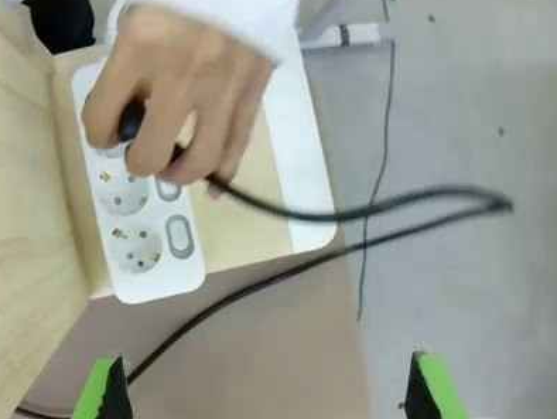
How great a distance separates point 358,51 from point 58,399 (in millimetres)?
1262

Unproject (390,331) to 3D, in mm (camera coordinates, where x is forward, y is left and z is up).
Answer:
(1466, -334, -359)

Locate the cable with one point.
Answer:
(368, 210)

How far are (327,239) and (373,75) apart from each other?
112.6cm

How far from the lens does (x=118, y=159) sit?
0.353m

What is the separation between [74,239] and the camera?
1.219 feet

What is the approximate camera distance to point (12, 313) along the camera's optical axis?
20.1cm

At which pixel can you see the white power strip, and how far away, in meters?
[143,210], 0.353 meters

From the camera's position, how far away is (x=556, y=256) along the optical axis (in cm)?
159.2

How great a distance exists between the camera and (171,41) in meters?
0.224

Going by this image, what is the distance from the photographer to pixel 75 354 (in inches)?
17.01

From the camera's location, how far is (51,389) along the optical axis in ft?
1.404

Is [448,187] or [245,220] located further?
[448,187]

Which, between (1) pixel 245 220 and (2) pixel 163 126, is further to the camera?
(1) pixel 245 220

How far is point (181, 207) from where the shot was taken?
35.9 cm

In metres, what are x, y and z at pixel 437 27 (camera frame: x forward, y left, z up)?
(1.481, -0.496, 0.565)

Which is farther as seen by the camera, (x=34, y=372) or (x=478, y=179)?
(x=478, y=179)

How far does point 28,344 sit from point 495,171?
1.553m

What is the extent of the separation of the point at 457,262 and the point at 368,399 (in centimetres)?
111.2
